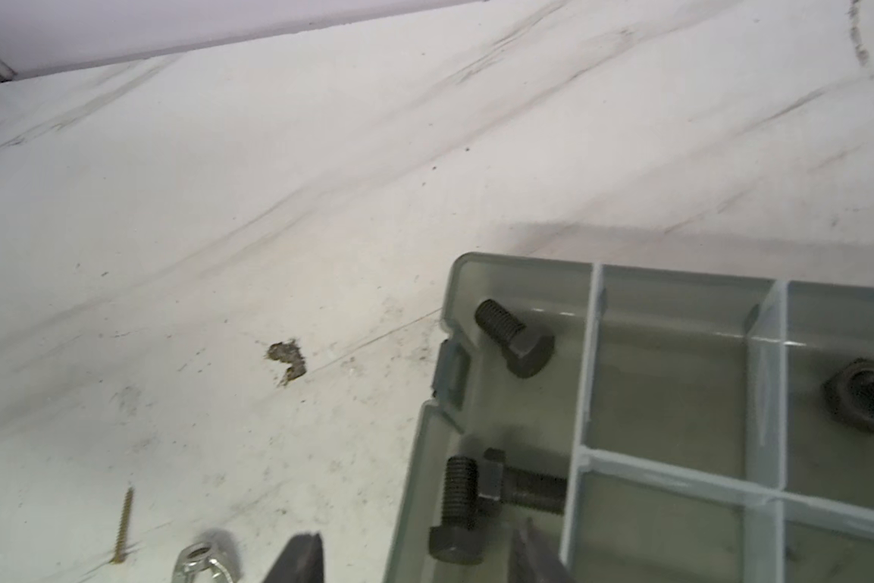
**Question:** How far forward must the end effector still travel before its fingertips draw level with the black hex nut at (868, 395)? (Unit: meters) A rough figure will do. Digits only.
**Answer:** 0.09

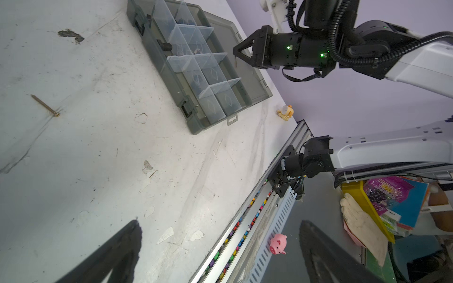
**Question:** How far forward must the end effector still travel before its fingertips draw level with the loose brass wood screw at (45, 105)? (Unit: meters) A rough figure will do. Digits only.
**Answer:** 0.16

